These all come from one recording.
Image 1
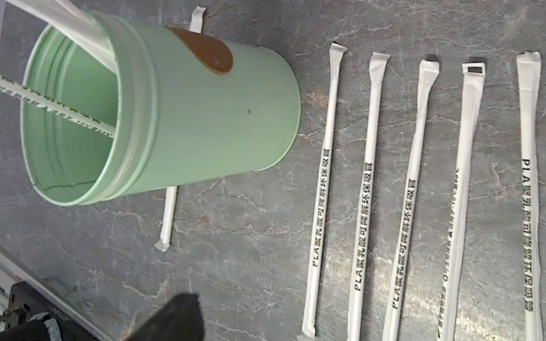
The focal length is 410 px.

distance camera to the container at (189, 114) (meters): 0.268
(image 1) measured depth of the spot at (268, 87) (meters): 0.321
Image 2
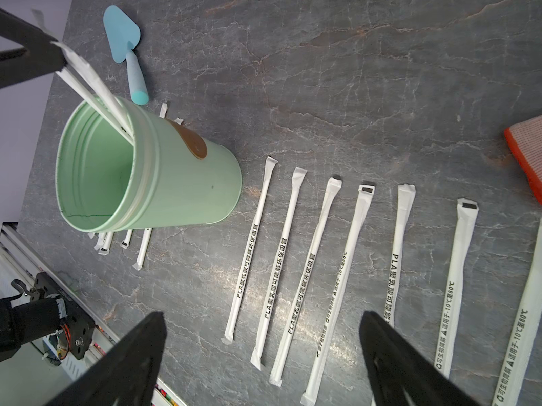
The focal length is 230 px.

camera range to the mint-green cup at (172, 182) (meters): 0.191
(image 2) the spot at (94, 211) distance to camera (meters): 0.205
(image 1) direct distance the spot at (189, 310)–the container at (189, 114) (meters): 0.175
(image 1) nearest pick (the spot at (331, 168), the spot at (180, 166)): spot at (180, 166)
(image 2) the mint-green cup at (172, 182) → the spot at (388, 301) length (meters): 0.227
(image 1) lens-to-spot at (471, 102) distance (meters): 0.254
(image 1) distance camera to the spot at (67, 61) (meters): 0.303
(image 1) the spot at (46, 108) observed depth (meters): 0.306
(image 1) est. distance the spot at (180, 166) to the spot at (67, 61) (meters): 0.104
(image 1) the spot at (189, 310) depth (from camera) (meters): 0.107
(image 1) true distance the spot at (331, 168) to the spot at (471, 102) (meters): 0.125
